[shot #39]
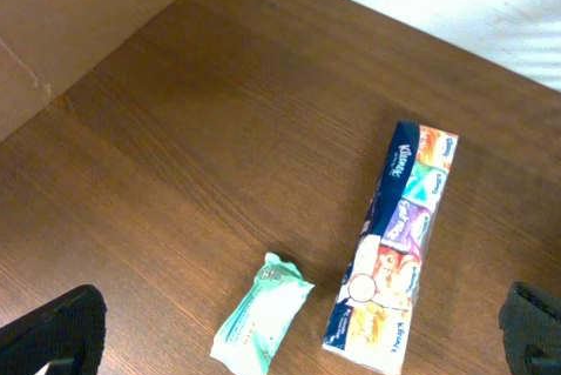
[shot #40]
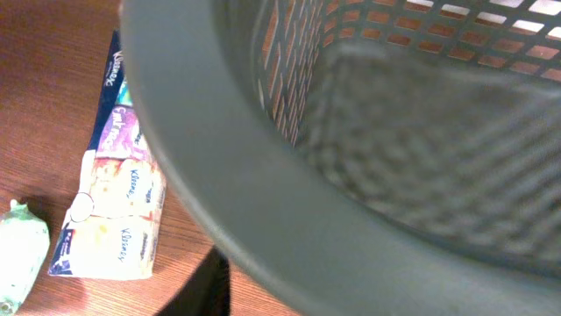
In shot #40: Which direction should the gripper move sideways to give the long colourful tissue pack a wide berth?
Right.
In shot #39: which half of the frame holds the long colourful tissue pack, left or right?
Right.
